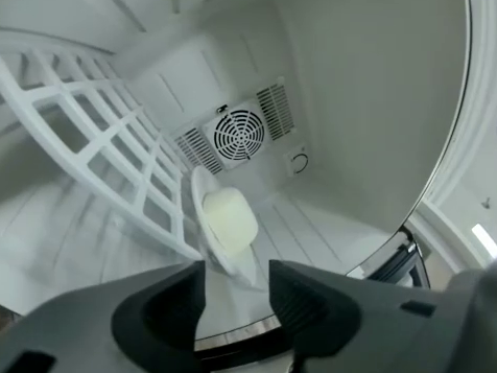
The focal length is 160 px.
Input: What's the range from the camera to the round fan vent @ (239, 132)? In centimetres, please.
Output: 22.3 cm
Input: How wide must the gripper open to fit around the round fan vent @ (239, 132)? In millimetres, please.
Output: 78 mm
